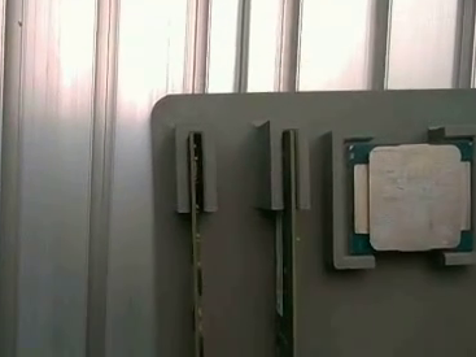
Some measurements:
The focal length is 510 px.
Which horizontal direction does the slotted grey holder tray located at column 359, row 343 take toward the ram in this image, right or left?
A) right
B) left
B)
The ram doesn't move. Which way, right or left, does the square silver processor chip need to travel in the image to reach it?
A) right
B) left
B)
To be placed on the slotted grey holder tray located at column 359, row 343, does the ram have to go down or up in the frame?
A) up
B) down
B)
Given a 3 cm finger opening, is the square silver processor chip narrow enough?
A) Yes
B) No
B)
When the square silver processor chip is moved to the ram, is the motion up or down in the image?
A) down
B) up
A)
